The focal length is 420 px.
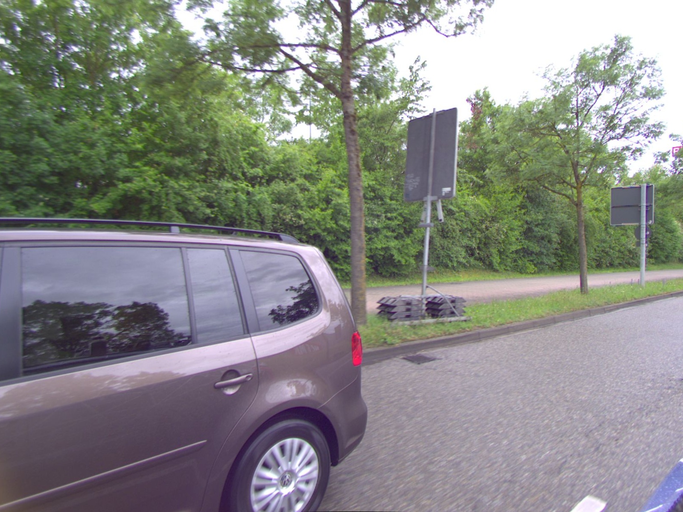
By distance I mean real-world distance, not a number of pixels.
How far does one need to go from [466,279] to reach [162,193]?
41.4ft

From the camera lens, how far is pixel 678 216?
42.2 m

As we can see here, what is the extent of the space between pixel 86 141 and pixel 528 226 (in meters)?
22.3

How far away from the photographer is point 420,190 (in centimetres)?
823

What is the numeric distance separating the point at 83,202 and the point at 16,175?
1.44 metres

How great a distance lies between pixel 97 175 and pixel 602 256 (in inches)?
1309

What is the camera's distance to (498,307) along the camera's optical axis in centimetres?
936

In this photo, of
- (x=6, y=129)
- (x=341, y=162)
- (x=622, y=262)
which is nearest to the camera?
(x=6, y=129)

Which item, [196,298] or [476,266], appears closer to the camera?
[196,298]

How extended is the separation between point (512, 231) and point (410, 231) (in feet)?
27.4

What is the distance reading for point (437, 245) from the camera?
19597 mm

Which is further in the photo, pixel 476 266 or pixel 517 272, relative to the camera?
pixel 517 272

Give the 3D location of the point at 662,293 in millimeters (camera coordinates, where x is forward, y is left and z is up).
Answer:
(15030, -11641, -1307)

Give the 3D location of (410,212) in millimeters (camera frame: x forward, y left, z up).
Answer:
(18661, -3065, 1854)

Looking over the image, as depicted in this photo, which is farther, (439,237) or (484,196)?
(484,196)

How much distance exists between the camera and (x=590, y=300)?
11.7 m

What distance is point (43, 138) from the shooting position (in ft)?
35.6

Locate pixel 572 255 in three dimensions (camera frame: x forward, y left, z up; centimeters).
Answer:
(2819, -1563, 3)

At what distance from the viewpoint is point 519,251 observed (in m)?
26.3

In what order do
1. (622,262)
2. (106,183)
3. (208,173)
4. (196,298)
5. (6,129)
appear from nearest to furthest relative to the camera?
(196,298) < (6,129) < (106,183) < (208,173) < (622,262)

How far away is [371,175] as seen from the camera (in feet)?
58.4

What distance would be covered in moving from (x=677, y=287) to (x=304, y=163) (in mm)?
15635

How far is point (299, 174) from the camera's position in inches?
625
